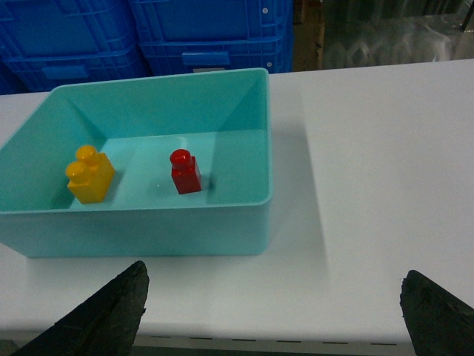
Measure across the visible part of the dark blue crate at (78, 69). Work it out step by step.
True size ~ 29.9 cm
Opposite edges: (19, 76), (146, 62)
Apparent size = sqrt((146 - 19)**2 + (76 - 62)**2) = 128 px
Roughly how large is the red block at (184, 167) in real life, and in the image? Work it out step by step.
True size ~ 5.6 cm
Opposite edges: (181, 149), (188, 192)
Apparent size = sqrt((188 - 181)**2 + (192 - 149)**2) = 44 px
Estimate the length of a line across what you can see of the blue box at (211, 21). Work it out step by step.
True size ~ 30.2 cm
Opposite edges: (136, 21), (284, 21)
Apparent size = 284 - 136 = 148 px
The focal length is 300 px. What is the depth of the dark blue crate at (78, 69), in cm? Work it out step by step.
Distance from the camera = focal length * true size / apparent size = 300 * 29.9 / 128 = 70.1 cm
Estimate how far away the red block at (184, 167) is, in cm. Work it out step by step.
Distance from the camera = focal length * true size / apparent size = 300 * 5.6 / 44 = 38.2 cm
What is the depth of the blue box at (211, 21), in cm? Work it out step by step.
Distance from the camera = focal length * true size / apparent size = 300 * 30.2 / 148 = 61.2 cm
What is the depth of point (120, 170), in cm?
42.6
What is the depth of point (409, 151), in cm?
40.8
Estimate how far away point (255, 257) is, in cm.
32.1
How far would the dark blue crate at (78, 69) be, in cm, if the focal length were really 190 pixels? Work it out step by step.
Distance from the camera = focal length * true size / apparent size = 190 * 29.9 / 128 = 44.4 cm
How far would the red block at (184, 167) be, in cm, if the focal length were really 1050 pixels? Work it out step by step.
Distance from the camera = focal length * true size / apparent size = 1050 * 5.6 / 44 = 133.6 cm
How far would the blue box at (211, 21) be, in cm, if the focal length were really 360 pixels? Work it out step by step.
Distance from the camera = focal length * true size / apparent size = 360 * 30.2 / 148 = 73.5 cm
